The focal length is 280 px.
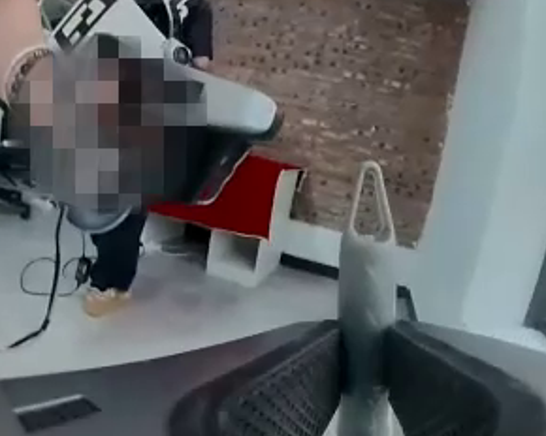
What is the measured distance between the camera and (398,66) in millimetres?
1737

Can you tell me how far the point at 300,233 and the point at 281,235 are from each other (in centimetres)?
18.2

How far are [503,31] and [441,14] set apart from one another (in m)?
1.071

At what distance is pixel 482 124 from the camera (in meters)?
0.938

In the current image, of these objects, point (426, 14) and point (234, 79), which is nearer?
point (426, 14)

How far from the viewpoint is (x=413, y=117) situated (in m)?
1.768

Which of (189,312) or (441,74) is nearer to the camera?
(189,312)

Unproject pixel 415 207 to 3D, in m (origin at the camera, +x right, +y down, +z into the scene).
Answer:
(1.009, -0.059, 1.882)

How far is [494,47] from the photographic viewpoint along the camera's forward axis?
88.7cm

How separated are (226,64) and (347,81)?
3.367 ft

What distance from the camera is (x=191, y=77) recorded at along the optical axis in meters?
0.169

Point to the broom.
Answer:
(369, 241)

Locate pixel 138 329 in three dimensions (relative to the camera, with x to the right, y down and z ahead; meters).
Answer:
(-0.547, 0.441, 1.149)

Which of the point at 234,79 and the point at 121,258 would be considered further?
the point at 234,79

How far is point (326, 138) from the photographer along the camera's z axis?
6.687 ft

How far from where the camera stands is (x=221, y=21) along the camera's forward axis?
2.198m

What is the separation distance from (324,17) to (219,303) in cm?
207.9

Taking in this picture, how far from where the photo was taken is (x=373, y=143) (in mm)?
1913
